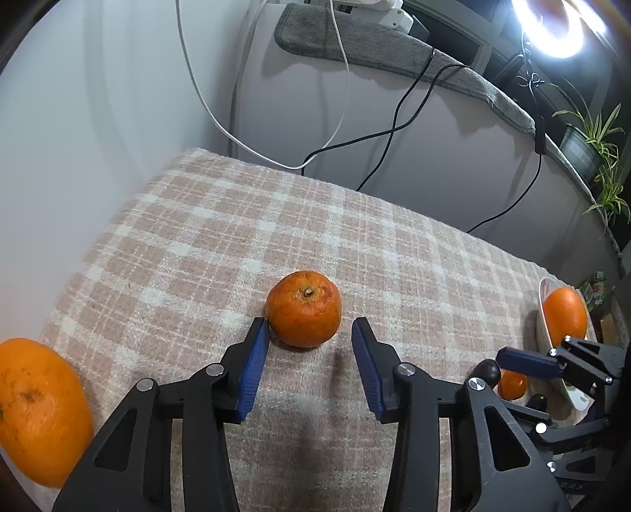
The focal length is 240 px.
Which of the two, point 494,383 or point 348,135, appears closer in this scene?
point 494,383

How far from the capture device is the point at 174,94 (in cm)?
16.5

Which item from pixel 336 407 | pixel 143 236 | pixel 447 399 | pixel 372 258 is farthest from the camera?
pixel 372 258

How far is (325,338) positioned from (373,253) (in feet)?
0.30

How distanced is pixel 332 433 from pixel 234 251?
123 mm

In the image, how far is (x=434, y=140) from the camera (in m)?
0.31

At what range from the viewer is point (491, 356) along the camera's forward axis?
14.7 cm

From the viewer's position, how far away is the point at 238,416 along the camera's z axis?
0.07 metres

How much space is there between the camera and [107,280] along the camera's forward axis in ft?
0.37

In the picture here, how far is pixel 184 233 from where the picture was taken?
0.15 metres

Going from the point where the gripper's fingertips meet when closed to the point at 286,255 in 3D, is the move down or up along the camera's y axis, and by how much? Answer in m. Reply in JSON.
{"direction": "up", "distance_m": 0.040}

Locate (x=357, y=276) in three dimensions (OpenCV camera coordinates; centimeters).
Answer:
(3.3, 1.0, 16.5)

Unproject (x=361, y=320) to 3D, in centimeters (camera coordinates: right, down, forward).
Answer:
(2.5, 2.9, 11.6)

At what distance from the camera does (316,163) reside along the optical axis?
0.38 m

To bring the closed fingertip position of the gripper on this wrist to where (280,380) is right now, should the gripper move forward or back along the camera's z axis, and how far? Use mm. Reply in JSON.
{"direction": "back", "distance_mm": 20}

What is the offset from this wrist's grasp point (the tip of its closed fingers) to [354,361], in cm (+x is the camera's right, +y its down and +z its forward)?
(2.5, 2.1, -0.4)

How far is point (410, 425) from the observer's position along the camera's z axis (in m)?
0.05

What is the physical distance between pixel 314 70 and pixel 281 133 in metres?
0.12

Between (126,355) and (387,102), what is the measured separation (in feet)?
1.32

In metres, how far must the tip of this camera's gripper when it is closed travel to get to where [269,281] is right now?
0.04

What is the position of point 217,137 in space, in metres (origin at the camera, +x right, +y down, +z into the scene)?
(-0.140, -0.186, 0.309)

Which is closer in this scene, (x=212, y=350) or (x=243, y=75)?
(x=212, y=350)

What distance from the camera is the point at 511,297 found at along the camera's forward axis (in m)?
0.20

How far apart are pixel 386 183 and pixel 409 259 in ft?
0.82

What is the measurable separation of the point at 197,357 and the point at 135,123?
18.3cm

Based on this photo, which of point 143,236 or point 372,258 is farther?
point 372,258

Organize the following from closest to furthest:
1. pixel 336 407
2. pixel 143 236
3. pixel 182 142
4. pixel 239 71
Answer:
pixel 336 407 → pixel 143 236 → pixel 182 142 → pixel 239 71
